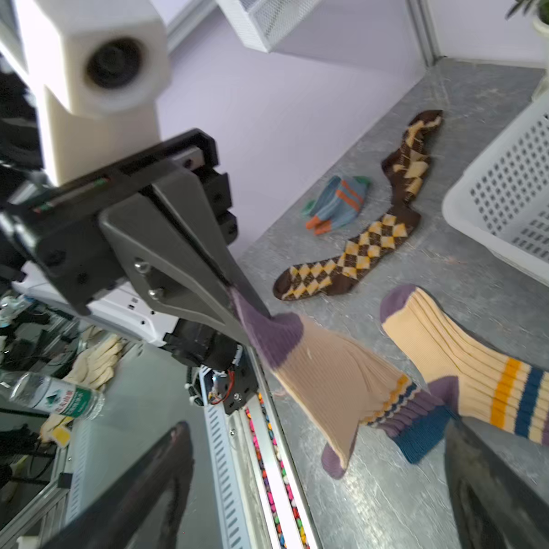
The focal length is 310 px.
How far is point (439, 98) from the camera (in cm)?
65.0
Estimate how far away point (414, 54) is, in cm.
75.3
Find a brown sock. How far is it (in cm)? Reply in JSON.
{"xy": [349, 261], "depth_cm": 53.8}
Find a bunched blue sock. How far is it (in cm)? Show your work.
Position in the image: (338, 202)
Edges: (313, 231), (362, 176)
Size in the image = √((362 − 313)² + (231 − 176)²) = 74 px
True size ≈ 14.4 cm
Depth = focal length × true size / size in the image = 310 × 14.4 / 74 = 60.3 cm
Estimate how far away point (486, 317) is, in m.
0.381
